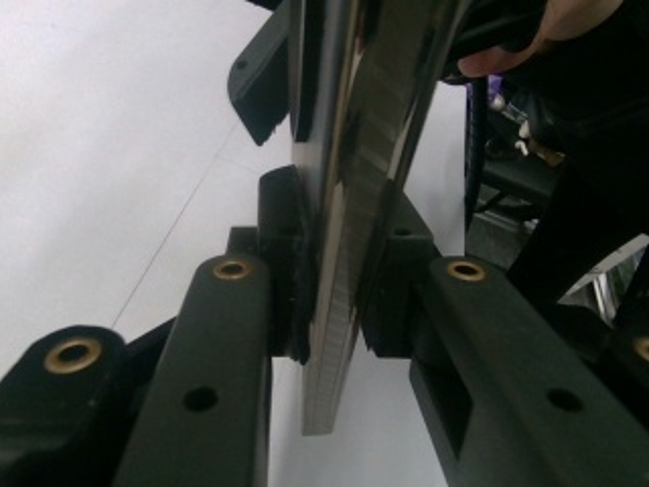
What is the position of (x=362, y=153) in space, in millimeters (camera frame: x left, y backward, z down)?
(-5, -67, -14)

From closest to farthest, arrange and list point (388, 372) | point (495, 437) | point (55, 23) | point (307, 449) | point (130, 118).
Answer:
point (495, 437) → point (307, 449) → point (388, 372) → point (130, 118) → point (55, 23)

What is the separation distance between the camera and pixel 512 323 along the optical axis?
2.71 inches

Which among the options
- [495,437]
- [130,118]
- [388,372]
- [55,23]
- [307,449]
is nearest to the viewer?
[495,437]

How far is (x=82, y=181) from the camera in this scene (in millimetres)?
269

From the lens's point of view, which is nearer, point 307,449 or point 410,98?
point 410,98

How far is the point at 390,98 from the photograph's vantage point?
0.202ft

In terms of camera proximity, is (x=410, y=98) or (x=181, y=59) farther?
(x=181, y=59)

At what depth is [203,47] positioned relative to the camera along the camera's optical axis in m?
0.398

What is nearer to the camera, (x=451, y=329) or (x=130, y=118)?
(x=451, y=329)

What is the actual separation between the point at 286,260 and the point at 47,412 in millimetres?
51

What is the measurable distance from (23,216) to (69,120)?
8.8 cm

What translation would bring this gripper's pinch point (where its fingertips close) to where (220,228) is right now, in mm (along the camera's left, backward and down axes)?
(66, -175, -5)

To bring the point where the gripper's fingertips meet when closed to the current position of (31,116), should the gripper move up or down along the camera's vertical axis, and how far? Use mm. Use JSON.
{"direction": "up", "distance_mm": 82}

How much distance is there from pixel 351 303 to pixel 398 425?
7.01 inches

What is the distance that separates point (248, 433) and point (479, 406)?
0.107 feet

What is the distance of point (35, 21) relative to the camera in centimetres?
34.6

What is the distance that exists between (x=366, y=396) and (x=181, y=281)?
0.406 ft

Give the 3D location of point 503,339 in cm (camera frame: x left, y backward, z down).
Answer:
(-2.6, -6.5, 1.4)

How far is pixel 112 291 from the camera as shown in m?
0.234

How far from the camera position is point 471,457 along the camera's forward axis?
0.065 meters

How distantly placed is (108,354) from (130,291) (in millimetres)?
192

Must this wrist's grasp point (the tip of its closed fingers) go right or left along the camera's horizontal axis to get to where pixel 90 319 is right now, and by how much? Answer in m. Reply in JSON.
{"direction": "left", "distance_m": 0.119}

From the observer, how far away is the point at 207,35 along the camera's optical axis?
0.411 metres

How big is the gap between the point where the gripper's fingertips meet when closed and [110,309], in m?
0.168

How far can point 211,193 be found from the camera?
298 mm

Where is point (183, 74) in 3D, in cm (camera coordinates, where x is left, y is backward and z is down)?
(12.0, -36.6, -14.4)
